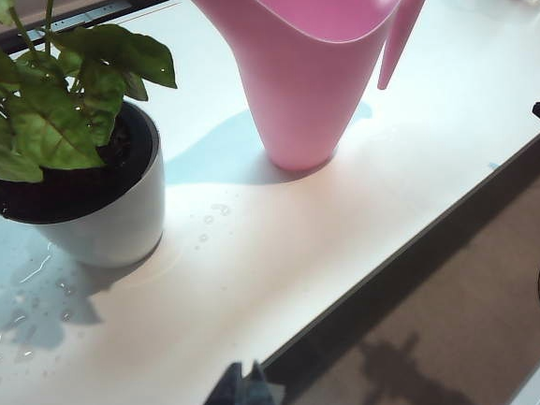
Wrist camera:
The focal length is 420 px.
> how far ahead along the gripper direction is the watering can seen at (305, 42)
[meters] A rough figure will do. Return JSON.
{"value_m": 0.27}
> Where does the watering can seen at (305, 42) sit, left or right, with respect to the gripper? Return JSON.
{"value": "right"}
